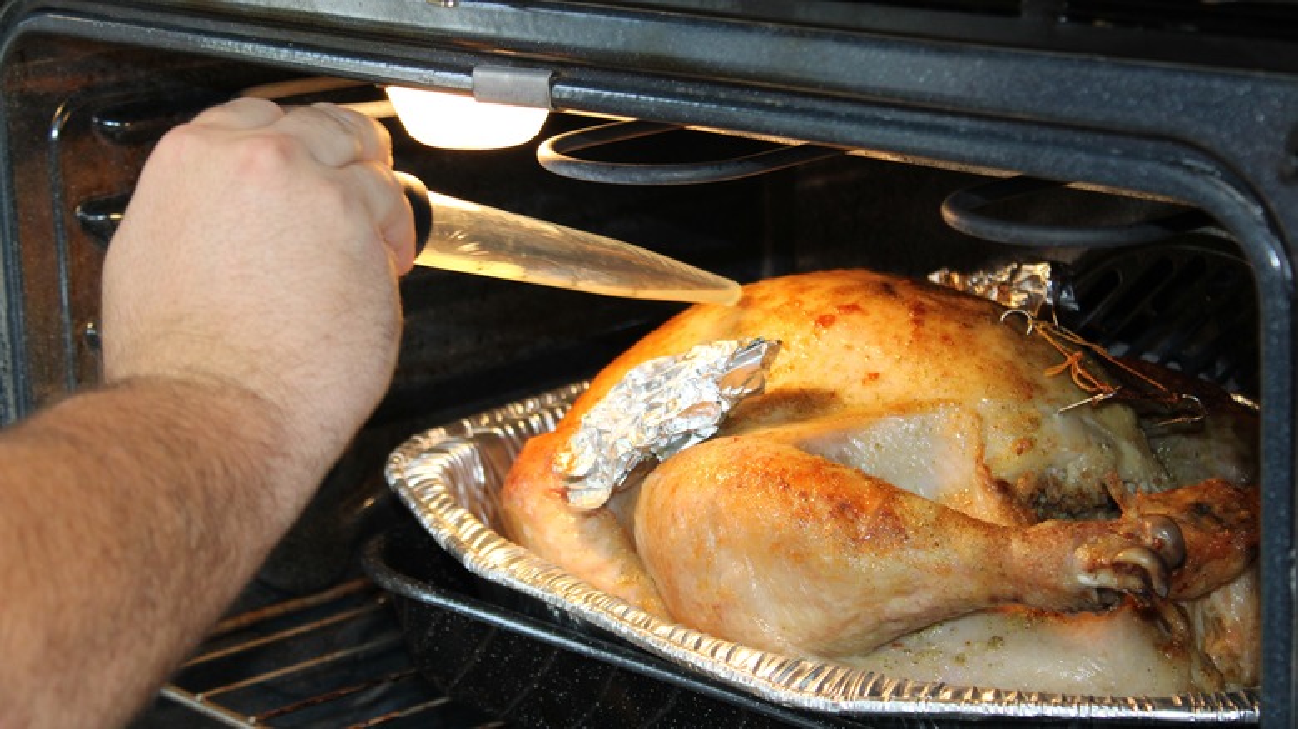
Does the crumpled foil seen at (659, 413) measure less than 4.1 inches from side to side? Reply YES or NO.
YES
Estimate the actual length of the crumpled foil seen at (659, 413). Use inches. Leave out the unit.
4.3
